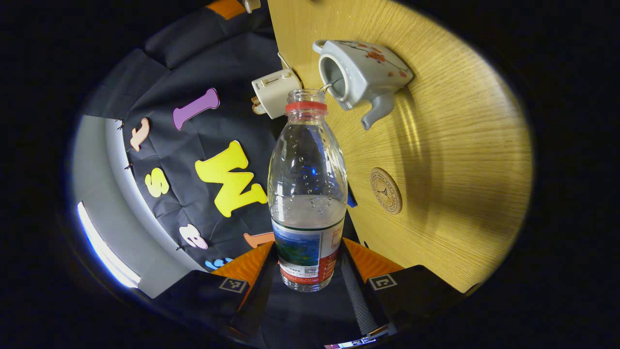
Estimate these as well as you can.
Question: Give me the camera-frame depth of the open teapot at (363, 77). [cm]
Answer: The distance between the lens and the open teapot at (363, 77) is 7.2 cm.

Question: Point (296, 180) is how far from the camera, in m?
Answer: The distance between the lens and point (296, 180) is 0.090 m.

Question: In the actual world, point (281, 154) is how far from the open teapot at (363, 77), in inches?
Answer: The real-world distance between point (281, 154) and the open teapot at (363, 77) is approximately 3.0 in.

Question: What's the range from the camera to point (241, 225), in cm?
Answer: Point (241, 225) appears at a camera distance of 69.3 cm.

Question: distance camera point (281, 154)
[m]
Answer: In camera coordinates, point (281, 154) has a depth of 0.094 m.

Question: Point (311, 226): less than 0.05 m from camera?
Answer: No

